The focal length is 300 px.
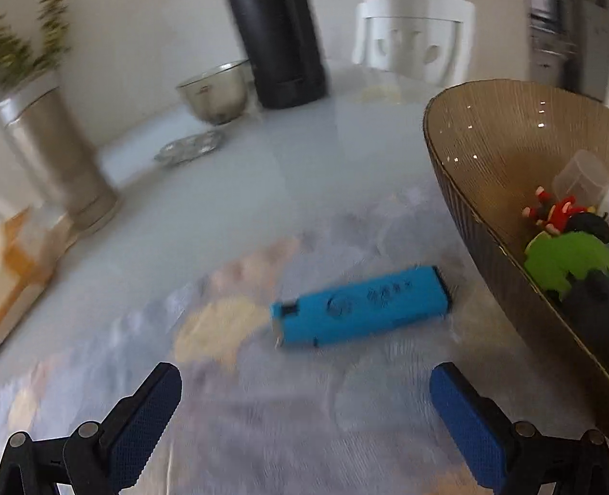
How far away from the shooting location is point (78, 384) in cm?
13.7

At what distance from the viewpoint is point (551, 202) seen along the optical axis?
13.6 centimetres

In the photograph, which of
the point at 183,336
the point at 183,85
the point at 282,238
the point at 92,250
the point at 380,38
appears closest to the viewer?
the point at 183,336

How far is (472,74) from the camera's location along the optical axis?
1.339 ft

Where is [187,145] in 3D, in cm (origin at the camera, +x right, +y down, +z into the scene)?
(-15.4, -13.9, 35.8)

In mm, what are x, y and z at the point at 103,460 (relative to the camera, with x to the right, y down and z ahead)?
(-52, 53, 48)

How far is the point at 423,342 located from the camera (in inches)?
4.79

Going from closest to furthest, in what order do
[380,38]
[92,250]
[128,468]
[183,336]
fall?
[128,468] → [183,336] → [92,250] → [380,38]

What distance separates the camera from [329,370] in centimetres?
12.2

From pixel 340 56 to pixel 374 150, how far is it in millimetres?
736

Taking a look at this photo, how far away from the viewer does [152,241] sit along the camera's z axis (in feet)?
0.751

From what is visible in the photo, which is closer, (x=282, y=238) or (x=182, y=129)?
(x=282, y=238)

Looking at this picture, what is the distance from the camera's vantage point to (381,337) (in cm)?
12.8

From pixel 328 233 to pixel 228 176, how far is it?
0.462 ft

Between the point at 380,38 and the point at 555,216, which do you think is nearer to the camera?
the point at 555,216

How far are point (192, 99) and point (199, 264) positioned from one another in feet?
0.952

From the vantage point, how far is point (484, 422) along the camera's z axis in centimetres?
6.1

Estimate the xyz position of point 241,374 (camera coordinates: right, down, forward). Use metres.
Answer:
(-0.030, 0.059, 0.128)

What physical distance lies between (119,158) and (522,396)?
623mm

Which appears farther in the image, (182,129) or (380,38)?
(380,38)

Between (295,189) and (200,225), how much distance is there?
0.080 m

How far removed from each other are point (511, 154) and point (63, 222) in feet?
1.624

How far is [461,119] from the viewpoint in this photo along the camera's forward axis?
14.1 centimetres
